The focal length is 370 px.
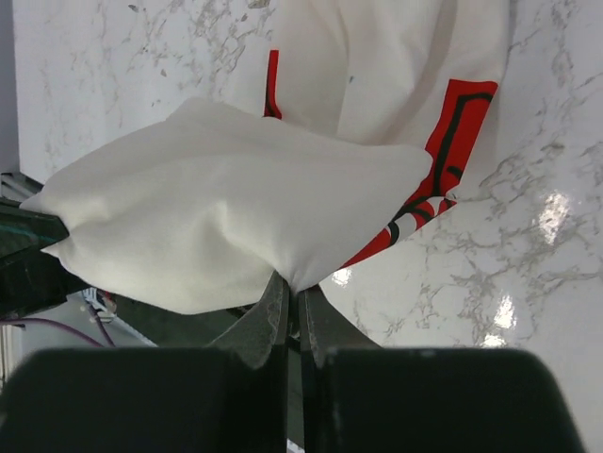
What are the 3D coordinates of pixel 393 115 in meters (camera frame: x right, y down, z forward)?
(0.069, -0.082, 0.270)

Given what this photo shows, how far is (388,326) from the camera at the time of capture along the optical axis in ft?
1.13

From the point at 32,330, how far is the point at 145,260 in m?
0.74

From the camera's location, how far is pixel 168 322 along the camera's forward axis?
503 mm

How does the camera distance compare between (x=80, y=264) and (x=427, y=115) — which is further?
(x=427, y=115)

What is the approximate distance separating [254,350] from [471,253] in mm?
266

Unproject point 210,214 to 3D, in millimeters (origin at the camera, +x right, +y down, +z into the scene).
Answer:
(-37, -5, 152)

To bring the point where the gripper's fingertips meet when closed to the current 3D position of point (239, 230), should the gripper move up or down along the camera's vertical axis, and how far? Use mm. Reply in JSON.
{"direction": "up", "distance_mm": 19}

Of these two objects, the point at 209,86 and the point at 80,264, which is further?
the point at 209,86

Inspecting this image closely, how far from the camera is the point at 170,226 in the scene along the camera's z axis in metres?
0.16

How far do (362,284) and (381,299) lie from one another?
22 mm

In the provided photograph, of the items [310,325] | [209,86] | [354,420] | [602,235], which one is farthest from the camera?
[209,86]

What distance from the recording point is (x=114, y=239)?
0.17m

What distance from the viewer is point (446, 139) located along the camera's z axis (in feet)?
0.87

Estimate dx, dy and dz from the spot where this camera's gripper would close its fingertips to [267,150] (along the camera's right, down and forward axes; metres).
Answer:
(-0.013, -0.057, 0.024)

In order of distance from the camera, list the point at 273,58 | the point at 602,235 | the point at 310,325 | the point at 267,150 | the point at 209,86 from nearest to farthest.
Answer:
1. the point at 310,325
2. the point at 267,150
3. the point at 602,235
4. the point at 273,58
5. the point at 209,86

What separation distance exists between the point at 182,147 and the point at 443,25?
0.21 meters

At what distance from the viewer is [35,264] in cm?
45.6

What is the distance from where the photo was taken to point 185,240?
15.6 cm

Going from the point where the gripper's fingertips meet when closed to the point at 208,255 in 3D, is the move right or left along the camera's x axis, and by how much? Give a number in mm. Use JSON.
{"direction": "left", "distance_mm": 36}

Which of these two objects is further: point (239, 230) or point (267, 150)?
point (267, 150)

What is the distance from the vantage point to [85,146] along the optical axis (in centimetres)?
53.4

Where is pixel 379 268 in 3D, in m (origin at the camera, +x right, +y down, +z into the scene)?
(0.073, 0.037, 0.338)

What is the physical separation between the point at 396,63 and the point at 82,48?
449 millimetres

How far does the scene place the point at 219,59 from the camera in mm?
385

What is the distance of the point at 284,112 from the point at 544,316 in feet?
0.87

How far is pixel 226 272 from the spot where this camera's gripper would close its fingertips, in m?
0.03
